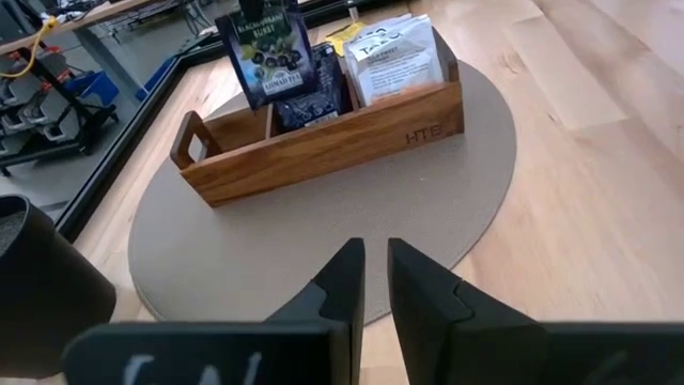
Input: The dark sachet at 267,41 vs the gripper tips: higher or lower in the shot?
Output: In the shot, the dark sachet at 267,41 appears higher than the gripper tips.
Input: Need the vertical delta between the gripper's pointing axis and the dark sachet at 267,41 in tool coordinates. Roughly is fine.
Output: Target offset 0.08 metres up.
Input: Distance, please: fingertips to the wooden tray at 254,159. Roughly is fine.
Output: Roughly 0.21 metres.
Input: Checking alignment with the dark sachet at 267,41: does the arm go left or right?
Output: left
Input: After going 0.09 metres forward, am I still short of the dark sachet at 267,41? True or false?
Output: true
